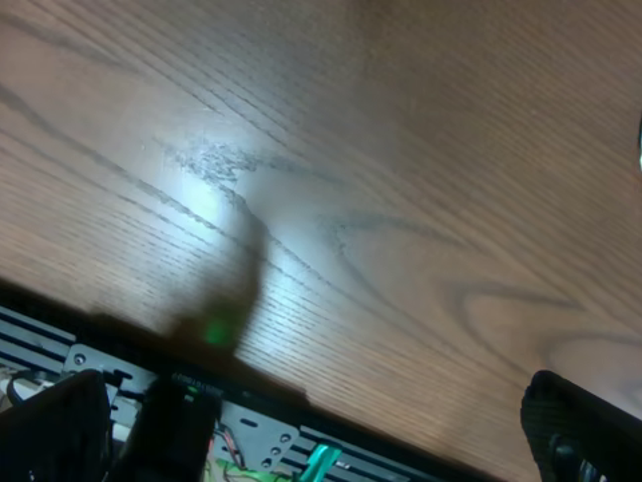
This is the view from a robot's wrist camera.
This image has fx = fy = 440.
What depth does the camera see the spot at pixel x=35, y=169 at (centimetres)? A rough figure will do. 29
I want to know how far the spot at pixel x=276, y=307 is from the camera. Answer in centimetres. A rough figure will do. 35
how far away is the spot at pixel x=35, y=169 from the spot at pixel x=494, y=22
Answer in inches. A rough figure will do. 12
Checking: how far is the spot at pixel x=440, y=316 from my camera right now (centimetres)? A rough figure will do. 35
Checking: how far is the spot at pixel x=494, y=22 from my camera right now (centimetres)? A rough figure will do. 26
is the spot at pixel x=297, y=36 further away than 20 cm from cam Yes
